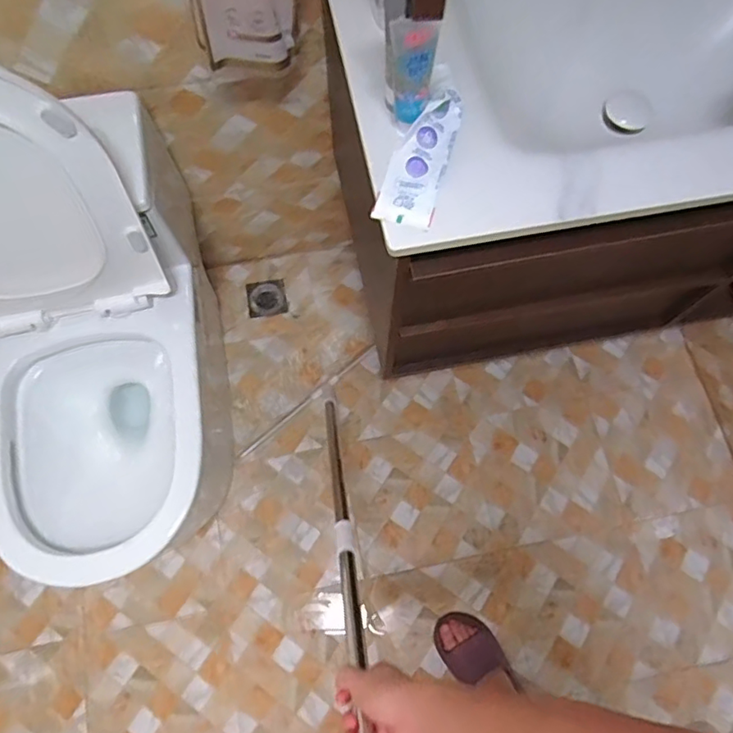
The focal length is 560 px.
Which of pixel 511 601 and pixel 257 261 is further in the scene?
pixel 257 261

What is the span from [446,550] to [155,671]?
2.148ft

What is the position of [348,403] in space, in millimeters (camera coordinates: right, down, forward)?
(-42, 88, 1334)

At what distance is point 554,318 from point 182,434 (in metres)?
0.642

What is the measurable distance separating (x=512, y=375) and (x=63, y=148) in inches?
40.50

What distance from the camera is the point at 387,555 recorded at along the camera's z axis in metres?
1.226

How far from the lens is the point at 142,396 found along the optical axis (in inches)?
46.49

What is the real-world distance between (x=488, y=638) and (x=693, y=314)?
0.762 metres

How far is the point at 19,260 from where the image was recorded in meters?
0.845

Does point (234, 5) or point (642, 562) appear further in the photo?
point (642, 562)

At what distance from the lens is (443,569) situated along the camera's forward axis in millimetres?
1213

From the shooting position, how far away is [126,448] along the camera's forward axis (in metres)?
1.129

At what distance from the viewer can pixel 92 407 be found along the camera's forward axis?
1.089 m

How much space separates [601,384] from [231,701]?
1069 mm

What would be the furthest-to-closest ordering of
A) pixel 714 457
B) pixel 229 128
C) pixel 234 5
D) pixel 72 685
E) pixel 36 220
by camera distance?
pixel 714 457 → pixel 72 685 → pixel 229 128 → pixel 36 220 → pixel 234 5

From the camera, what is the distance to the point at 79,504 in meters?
1.005

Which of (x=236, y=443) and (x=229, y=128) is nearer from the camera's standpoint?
(x=229, y=128)

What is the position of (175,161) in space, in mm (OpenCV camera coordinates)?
(-360, -386, 1065)

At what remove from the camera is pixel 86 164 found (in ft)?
2.442

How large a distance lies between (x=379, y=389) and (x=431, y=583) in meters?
0.441

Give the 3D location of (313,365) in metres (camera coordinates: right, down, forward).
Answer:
(-0.129, -0.003, 1.372)

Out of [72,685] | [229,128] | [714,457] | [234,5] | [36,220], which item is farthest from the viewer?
[714,457]

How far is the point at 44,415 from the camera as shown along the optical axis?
100.4 cm
